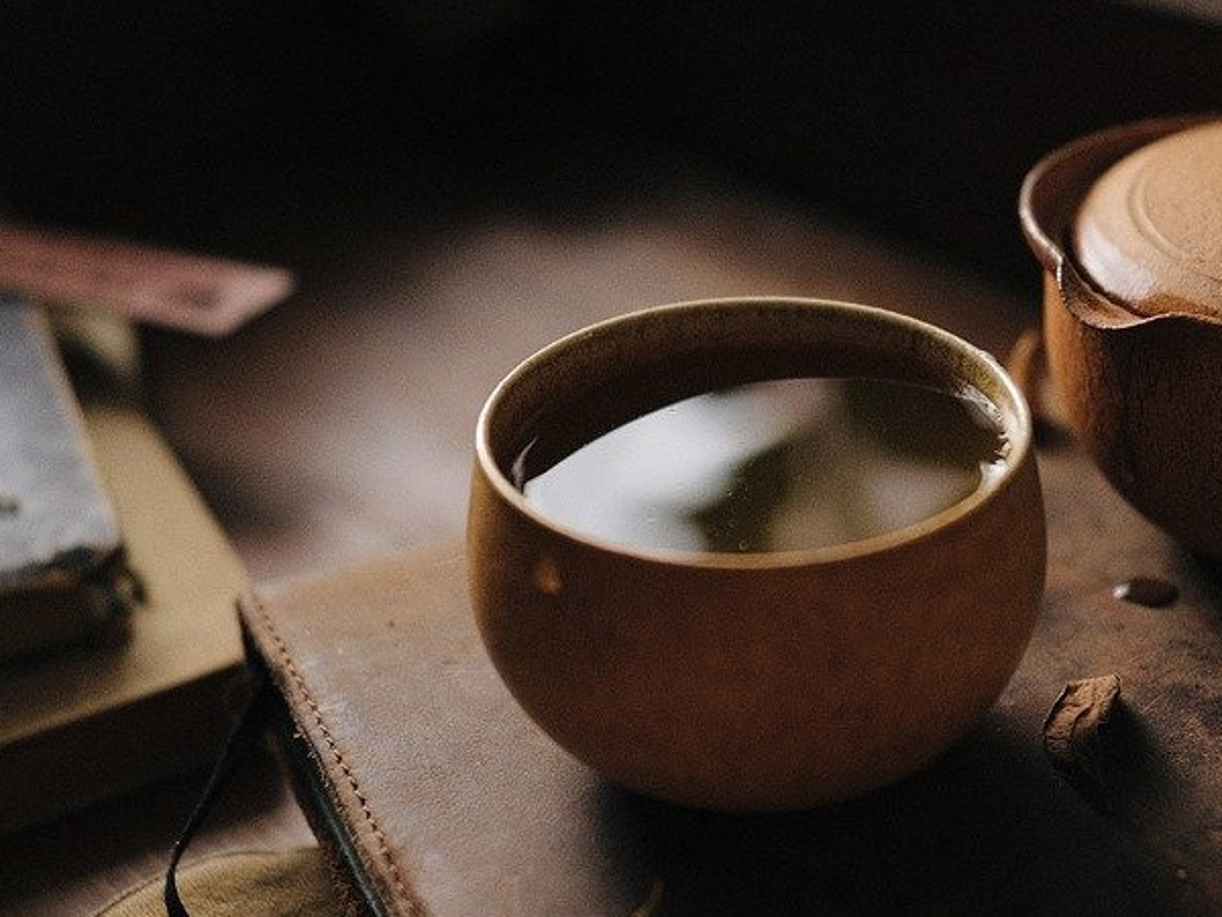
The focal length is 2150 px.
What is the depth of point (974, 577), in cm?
29.4
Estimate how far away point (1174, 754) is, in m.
0.339
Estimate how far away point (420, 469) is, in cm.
49.3
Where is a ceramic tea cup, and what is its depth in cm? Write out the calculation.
Location: (750, 618)
Edges: (473, 530), (1031, 614)
Span in pixels = sqrt((1031 - 473)^2 + (614 - 530)^2) = 564 px
Real span ≈ 7.8 cm
Distance from the camera = focal length * real span / span in pixels = 2150 * 7.8 / 564 = 29.7 cm
